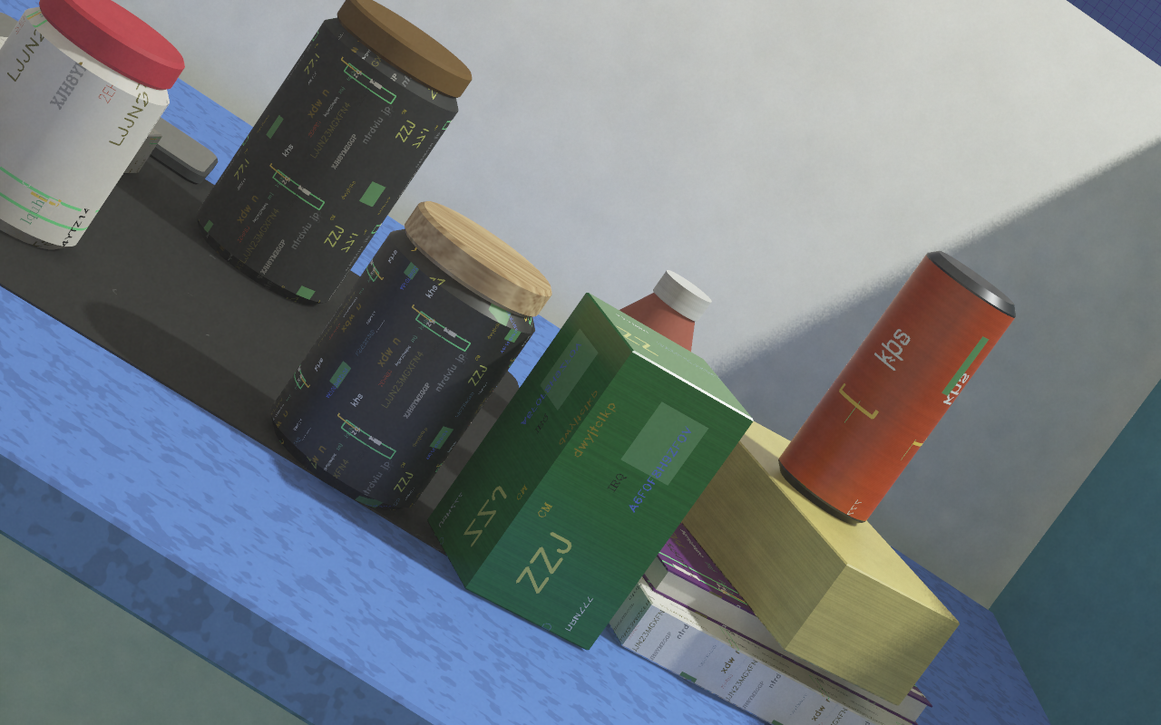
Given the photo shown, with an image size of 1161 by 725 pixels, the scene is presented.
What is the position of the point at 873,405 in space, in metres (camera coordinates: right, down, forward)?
(0.142, 0.021, 1.452)

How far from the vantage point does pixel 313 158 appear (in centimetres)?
154.9

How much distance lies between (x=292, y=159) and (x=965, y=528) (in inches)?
26.85

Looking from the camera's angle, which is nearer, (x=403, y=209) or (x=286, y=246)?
(x=286, y=246)

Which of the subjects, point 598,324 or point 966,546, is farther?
point 966,546

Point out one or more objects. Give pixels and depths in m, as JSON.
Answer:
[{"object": "box", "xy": [587, 472], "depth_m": 1.307}, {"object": "can", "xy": [896, 388], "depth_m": 1.449}]

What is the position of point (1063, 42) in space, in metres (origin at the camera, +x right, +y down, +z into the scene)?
(0.317, -0.210, 1.970)

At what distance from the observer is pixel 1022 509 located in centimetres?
204.8

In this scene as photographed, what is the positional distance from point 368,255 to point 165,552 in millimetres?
697

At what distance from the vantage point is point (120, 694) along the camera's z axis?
6.747 ft

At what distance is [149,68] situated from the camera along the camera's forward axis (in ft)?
4.424

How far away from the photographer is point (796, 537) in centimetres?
142.5

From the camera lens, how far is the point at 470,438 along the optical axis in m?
1.558

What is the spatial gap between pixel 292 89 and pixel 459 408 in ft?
0.994

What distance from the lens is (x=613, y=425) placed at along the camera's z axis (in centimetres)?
130.2

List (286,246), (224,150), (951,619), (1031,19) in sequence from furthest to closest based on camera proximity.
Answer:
(1031,19), (224,150), (286,246), (951,619)

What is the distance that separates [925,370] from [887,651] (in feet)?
0.449

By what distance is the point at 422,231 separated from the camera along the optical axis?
1.312m
